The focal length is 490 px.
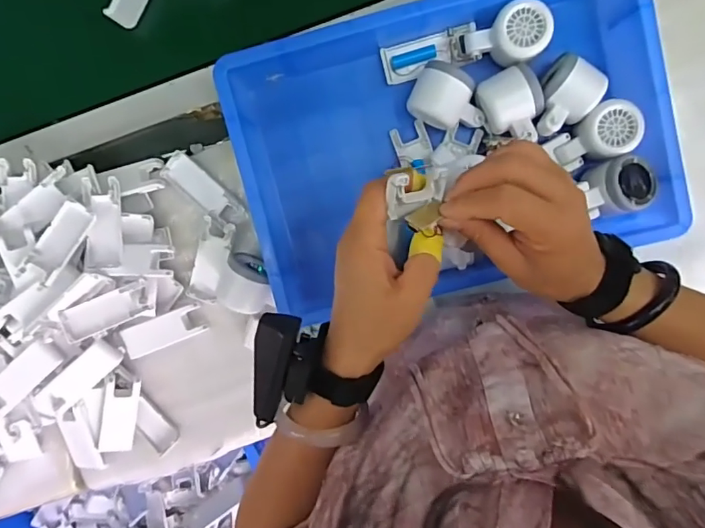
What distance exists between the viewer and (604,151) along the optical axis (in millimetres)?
503

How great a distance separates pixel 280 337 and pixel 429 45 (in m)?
0.38

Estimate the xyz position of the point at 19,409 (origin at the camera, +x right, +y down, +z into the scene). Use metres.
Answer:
(-0.388, 0.170, 0.573)

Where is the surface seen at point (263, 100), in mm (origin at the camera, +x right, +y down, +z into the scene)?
(-102, -188, 564)

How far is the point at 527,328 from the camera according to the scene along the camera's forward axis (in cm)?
36.4

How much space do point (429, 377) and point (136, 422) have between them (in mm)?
436

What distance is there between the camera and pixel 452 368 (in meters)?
0.35

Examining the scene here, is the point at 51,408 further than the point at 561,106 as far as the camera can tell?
Yes

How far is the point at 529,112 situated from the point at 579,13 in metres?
0.14

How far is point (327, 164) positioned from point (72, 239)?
30.3 centimetres

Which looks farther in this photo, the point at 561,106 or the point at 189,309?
the point at 189,309

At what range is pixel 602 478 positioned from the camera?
10.26 inches

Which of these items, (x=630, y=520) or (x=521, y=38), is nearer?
(x=630, y=520)

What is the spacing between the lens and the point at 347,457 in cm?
34.3

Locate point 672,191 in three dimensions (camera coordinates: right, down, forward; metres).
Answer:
(0.322, -0.073, 0.495)

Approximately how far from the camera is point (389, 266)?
310 millimetres

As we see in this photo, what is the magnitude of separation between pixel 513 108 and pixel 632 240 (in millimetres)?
209

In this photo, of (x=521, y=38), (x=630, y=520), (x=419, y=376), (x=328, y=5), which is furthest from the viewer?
(x=328, y=5)

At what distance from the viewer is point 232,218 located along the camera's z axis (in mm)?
586

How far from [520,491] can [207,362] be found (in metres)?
0.45

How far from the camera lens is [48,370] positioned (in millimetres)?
575

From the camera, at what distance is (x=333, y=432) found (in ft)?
1.20

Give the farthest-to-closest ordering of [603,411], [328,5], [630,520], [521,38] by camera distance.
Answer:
[328,5] > [521,38] > [603,411] > [630,520]
